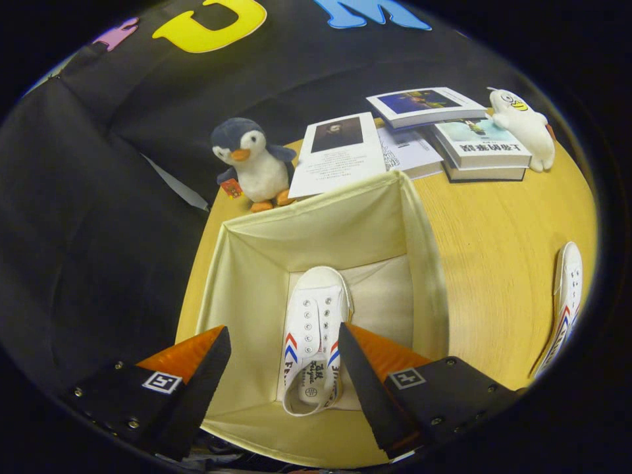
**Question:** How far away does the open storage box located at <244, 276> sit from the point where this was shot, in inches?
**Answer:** Close to 9.1 inches.

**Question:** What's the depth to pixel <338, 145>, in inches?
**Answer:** Roughly 14.9 inches.

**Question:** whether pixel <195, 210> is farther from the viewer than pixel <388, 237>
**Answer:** Yes.

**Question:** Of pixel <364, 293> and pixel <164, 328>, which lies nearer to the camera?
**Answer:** Pixel <364, 293> is in front.

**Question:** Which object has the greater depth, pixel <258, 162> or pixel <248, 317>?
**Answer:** Pixel <258, 162> is further away.

